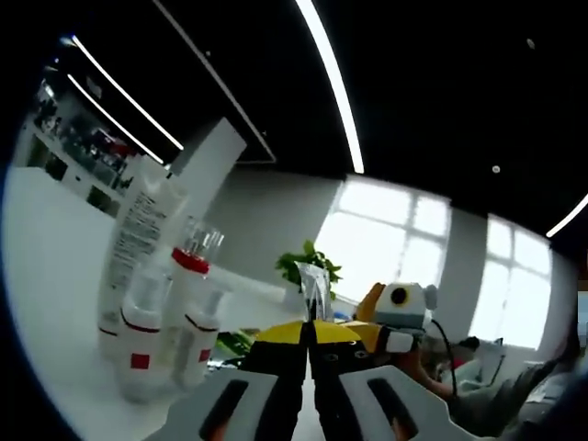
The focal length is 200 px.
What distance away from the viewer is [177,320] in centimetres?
13.5

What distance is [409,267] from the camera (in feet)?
7.151

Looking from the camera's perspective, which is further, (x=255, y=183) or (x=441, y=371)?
(x=255, y=183)

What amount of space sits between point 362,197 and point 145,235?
9.540 ft

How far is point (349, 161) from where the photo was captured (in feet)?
9.983

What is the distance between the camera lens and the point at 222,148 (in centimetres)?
269.8

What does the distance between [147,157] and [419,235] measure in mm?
2740

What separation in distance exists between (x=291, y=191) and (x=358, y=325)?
3115 millimetres

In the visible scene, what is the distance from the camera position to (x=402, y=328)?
20.0 centimetres

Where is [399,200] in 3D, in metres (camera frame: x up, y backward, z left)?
(0.450, -2.571, -1.386)

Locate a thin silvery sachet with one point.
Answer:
(315, 289)

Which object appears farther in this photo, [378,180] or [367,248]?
[378,180]

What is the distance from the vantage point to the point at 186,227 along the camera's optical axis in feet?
0.560

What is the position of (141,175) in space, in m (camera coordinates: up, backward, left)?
(0.043, -0.107, 0.125)

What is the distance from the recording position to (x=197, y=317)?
0.135 m

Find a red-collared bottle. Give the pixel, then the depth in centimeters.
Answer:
(184, 295), 14.6 centimeters

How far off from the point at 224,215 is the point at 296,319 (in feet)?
10.179

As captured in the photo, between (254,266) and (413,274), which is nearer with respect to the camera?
(413,274)

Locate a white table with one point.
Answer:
[55, 276]

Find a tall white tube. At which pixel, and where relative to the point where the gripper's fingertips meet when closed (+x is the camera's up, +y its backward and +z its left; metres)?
(138, 234), offset (0.048, 0.014, 0.126)

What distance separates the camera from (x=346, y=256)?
253.6 centimetres
